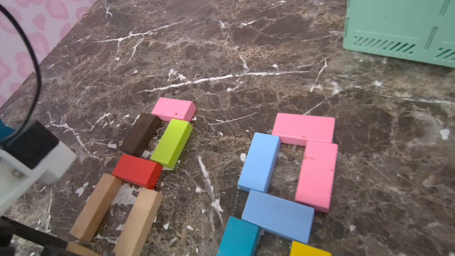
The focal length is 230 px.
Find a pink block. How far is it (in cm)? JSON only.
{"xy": [313, 194], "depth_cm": 20.3}
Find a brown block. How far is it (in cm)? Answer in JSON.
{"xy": [132, 239], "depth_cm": 23.9}
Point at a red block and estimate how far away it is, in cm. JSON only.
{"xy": [137, 171], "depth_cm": 28.3}
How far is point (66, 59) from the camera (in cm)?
55.7
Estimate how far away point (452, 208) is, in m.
0.178
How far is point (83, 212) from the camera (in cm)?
27.9
